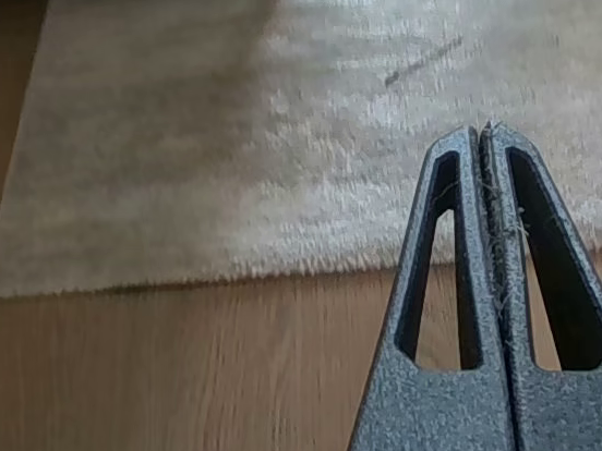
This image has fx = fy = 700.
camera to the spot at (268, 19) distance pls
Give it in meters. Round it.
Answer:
It's about 0.93 meters away.
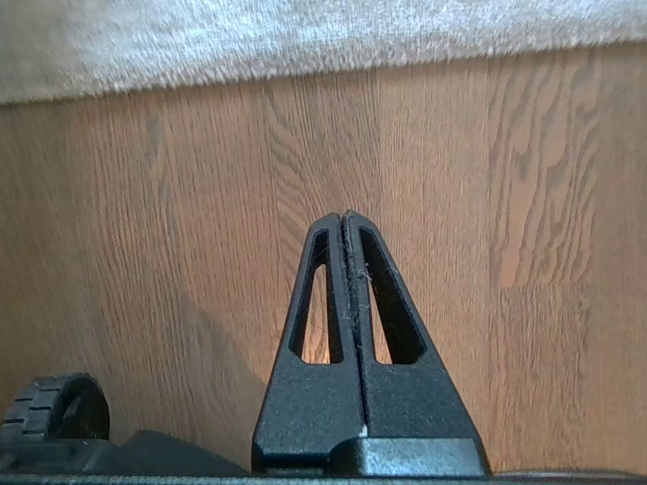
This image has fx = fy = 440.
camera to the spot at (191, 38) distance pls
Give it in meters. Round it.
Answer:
It's about 0.47 meters away.
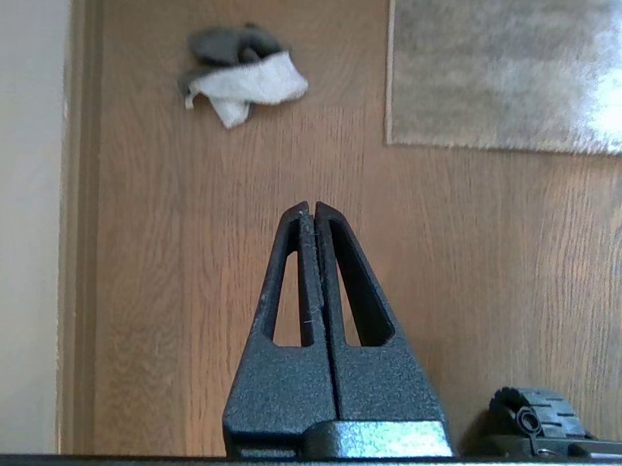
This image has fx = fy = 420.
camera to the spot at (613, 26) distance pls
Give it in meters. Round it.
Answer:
It's about 0.63 meters away.
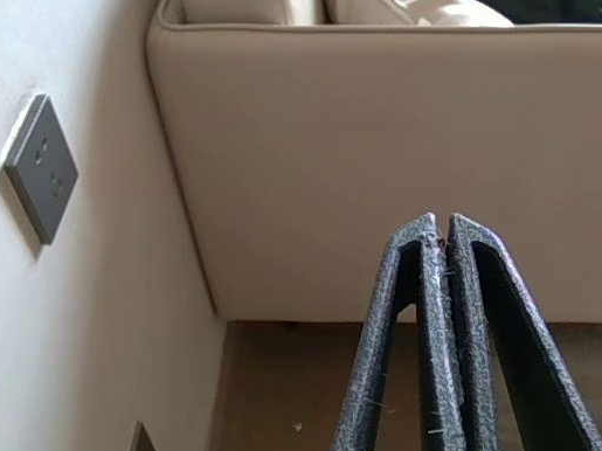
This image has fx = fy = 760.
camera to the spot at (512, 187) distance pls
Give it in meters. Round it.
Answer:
It's about 0.98 meters away.
